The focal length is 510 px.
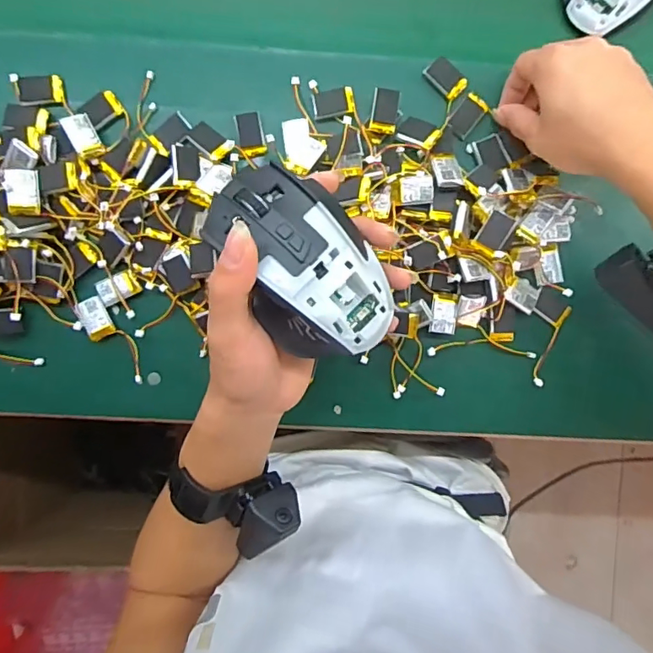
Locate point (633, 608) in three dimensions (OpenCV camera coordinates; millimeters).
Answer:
(700, 644, 1169)

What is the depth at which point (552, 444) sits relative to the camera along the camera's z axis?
121.4 cm

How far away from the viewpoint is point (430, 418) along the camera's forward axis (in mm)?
417

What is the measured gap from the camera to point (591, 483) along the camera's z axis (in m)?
1.246

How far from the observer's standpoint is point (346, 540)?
1.449 ft

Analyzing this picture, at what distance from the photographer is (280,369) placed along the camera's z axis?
306mm

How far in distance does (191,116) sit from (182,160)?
0.140ft

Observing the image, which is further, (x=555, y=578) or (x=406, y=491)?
(x=555, y=578)

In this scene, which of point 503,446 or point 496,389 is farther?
point 503,446

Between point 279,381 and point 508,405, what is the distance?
0.698 ft

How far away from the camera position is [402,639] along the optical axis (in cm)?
32.5

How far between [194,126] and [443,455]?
1.268 ft

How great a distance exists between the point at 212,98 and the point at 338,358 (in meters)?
0.228

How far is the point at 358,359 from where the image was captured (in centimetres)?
40.8

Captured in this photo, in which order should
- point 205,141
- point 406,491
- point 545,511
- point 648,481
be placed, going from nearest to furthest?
point 205,141 < point 406,491 < point 648,481 < point 545,511

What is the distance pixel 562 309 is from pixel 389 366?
5.69 inches

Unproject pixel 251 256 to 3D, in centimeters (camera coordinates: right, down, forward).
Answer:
(-3.6, -3.3, 24.6)

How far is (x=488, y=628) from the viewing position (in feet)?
1.024

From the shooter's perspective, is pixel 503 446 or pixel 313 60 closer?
pixel 313 60

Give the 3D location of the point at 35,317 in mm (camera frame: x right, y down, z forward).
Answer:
(-232, -7, 409)

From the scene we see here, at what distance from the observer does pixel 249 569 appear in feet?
1.371

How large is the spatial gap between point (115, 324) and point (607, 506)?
125.0 centimetres

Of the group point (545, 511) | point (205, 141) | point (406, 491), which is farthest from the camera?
point (545, 511)
